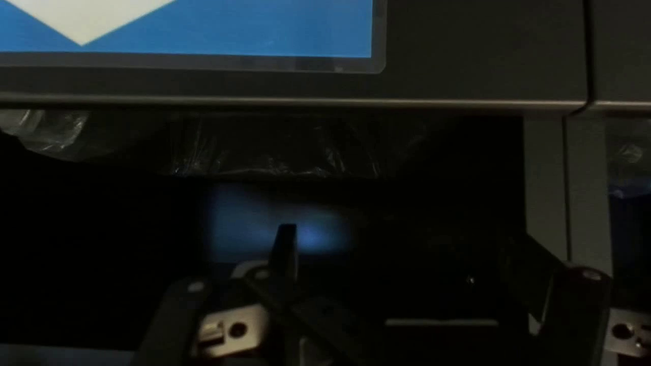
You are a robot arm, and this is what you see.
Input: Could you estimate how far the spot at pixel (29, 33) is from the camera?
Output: Depth: 18.2 centimetres.
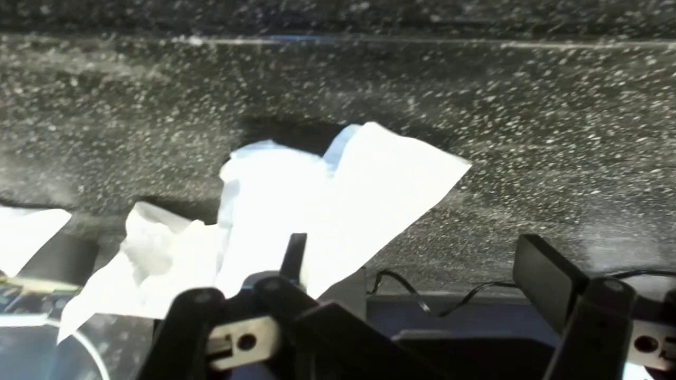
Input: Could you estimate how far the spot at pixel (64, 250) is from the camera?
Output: Depth: 38.1 centimetres.
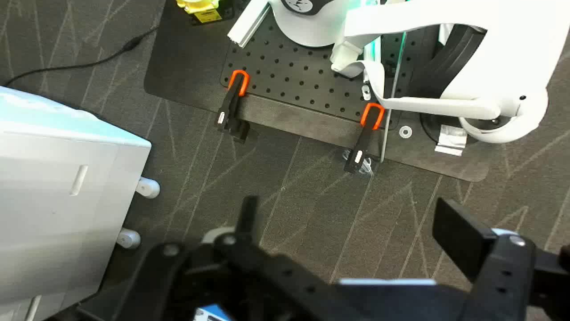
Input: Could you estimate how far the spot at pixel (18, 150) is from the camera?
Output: Depth: 80.1 centimetres.
